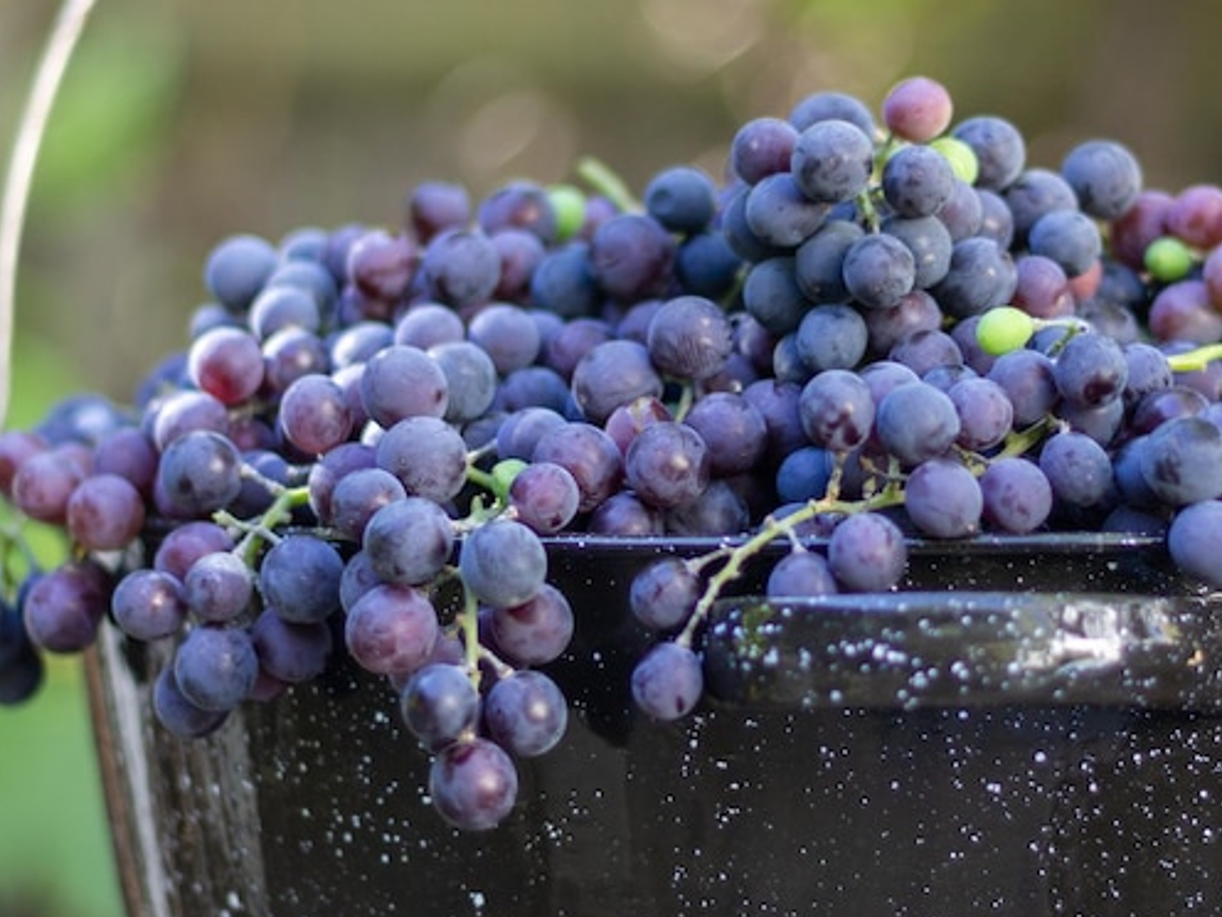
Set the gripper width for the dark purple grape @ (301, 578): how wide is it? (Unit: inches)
0.6 inches
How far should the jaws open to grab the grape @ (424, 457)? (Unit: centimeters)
1.6 centimeters
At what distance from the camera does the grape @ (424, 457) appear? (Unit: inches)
16.5 inches
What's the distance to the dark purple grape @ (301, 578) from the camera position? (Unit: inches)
16.6 inches
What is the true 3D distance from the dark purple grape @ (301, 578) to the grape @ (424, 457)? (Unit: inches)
1.2 inches
